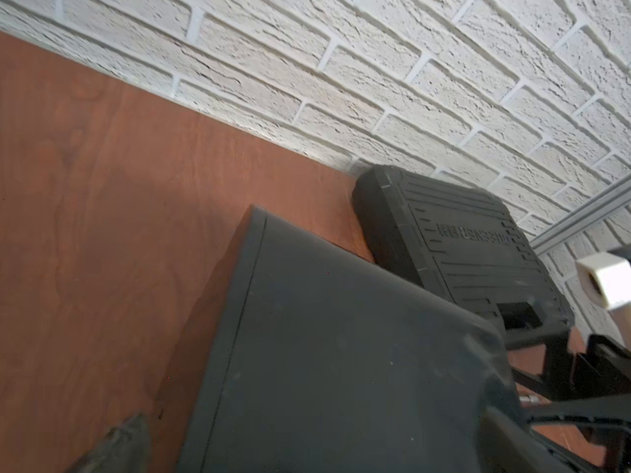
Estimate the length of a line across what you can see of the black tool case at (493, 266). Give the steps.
Real size: about 41.2 cm
Edges: (358, 179), (573, 318)
Apparent size = sqrt((573 - 358)^2 + (318 - 179)^2) = 256 px
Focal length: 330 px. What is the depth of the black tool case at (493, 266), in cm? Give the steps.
Distance from the camera = focal length * real size / apparent size = 330 * 41.2 / 256 = 53.1 cm
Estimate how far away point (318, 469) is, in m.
0.133
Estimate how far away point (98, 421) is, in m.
0.243
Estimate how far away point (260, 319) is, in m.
0.154
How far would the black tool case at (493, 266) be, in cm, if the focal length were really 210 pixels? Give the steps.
Distance from the camera = focal length * real size / apparent size = 210 * 41.2 / 256 = 33.8 cm
